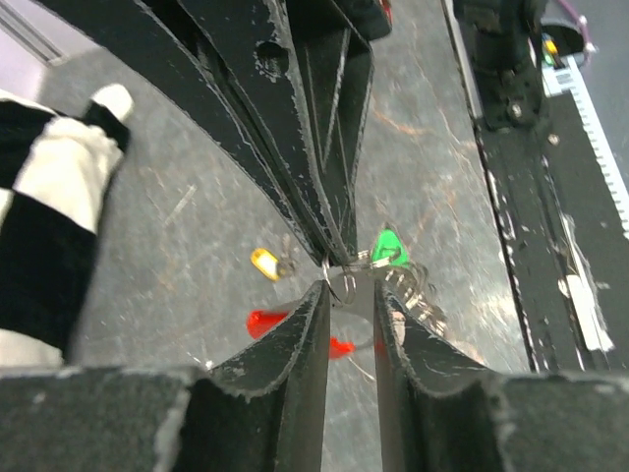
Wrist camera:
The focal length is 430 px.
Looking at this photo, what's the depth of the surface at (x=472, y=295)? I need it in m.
The surface at (x=472, y=295) sits about 0.413 m away.

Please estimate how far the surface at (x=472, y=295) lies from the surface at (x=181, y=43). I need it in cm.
~37.9 cm

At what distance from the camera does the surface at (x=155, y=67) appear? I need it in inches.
4.2 in.

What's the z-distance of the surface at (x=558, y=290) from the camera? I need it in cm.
Its depth is about 38.6 cm.

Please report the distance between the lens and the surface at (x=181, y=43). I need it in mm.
It's about 102 mm away.

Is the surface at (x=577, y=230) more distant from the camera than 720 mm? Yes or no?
no

